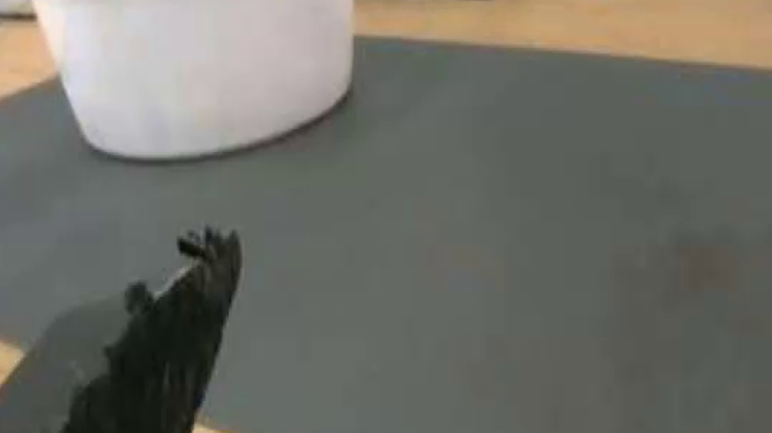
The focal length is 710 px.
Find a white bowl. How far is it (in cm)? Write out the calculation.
Pixel: (199, 36)
Opposite edges: (51, 51), (350, 20)
Size in pixels = sqrt((350 - 51)^2 + (51 - 20)^2) = 301 px
Real size ≈ 18.6 cm
Depth = focal length * real size / size in pixels = 710 * 18.6 / 301 = 43.9 cm
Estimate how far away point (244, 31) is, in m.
0.42
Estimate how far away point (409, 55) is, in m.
0.59
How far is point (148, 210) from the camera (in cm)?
40.7
